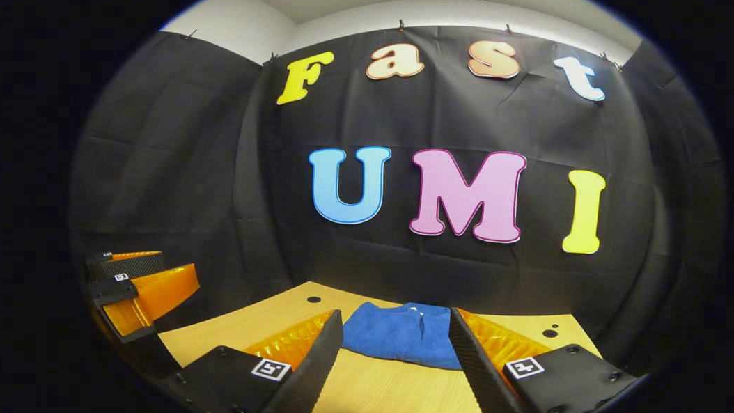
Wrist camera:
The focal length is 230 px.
How far apart, point to point, are the point at (441, 235) and the point at (519, 251) (centimeters)? Answer in JSON.
Answer:
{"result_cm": 26.8}
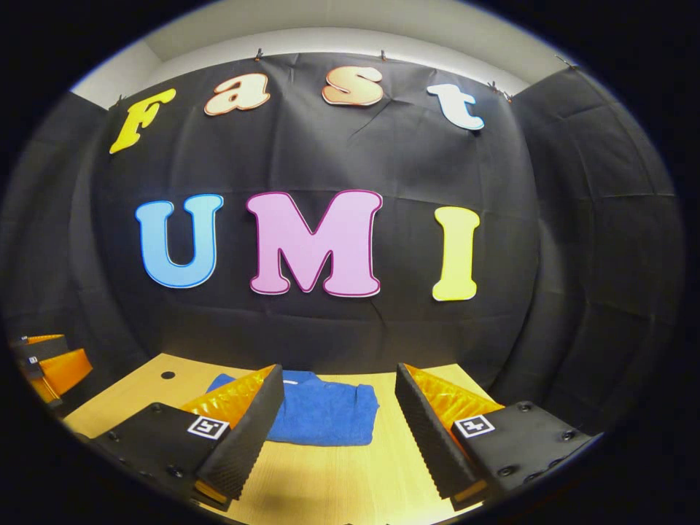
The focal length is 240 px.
How far apart, point to point, are the point at (424, 293) and the point at (244, 284) (centimeters)? Answer in JSON.
Answer:
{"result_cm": 51.7}
